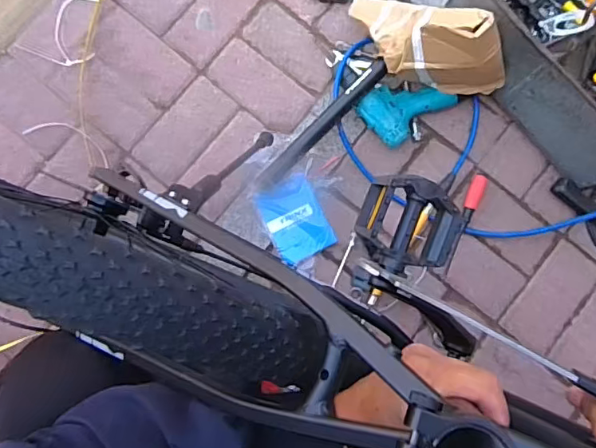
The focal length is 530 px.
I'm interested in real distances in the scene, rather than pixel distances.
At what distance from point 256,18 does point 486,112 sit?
0.456 m

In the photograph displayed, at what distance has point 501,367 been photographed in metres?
0.909

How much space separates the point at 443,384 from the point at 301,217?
62.6cm

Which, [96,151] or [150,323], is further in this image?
[96,151]

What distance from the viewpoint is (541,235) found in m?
0.941

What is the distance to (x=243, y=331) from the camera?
318 millimetres

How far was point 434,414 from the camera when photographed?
9.14 inches

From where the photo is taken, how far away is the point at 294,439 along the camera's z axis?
353 millimetres

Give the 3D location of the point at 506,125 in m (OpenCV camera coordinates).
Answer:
(0.379, -0.179, 0.961)

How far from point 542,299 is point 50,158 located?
36.07 inches

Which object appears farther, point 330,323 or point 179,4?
point 179,4

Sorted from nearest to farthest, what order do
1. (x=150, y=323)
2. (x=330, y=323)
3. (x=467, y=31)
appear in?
(x=150, y=323) < (x=330, y=323) < (x=467, y=31)

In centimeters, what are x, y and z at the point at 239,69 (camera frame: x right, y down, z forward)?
(-10.7, -28.2, 96.3)

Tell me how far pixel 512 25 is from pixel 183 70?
0.558 m

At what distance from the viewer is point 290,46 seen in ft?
3.173

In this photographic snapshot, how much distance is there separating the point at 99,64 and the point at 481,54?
65.3cm

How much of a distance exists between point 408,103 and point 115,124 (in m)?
0.524

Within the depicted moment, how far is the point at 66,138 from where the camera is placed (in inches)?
37.31

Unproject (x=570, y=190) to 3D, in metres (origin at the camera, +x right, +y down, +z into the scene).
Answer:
(0.471, -0.058, 0.911)

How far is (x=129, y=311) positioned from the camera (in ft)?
0.927

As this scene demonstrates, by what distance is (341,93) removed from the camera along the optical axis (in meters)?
0.919

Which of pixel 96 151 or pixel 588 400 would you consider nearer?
pixel 588 400

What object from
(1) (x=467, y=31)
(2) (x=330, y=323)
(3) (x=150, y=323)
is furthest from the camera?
(1) (x=467, y=31)
